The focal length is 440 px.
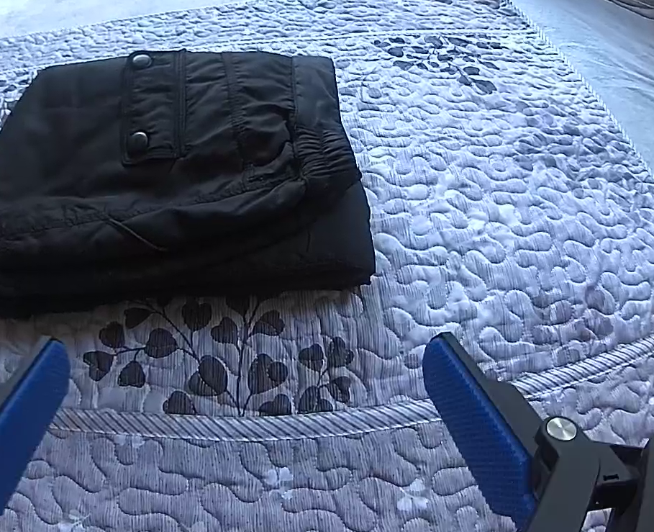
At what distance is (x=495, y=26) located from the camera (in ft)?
2.071

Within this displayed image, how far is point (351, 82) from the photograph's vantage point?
52.9 cm

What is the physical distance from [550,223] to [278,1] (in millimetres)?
588

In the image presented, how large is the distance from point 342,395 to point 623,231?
34.5 cm

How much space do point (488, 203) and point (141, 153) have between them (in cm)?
32.2

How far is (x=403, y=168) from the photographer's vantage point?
1.413 ft

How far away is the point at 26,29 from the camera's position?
2.056ft

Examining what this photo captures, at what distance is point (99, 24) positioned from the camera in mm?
629

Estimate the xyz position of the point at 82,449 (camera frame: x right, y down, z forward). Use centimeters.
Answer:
(-17.2, 14.3, 27.0)

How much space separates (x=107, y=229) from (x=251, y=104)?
5.91 inches

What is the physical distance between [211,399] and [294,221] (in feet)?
0.479

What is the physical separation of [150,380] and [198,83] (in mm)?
247

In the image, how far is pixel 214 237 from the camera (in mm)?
308

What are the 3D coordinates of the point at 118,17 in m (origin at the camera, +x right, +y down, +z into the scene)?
(-0.370, -0.453, 0.646)

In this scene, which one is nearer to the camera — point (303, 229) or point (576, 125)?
point (303, 229)

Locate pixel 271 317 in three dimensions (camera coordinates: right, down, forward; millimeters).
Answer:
(-42, 40, 341)

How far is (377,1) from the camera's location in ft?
2.215

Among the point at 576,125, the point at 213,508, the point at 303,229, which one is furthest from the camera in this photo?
the point at 576,125

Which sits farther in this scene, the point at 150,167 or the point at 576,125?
the point at 576,125

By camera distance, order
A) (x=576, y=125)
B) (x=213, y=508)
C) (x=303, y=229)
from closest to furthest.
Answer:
(x=213, y=508) < (x=303, y=229) < (x=576, y=125)

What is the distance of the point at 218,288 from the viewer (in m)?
0.336

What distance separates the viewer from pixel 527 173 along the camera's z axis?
17.39 inches

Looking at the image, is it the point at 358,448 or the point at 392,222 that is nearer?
the point at 358,448
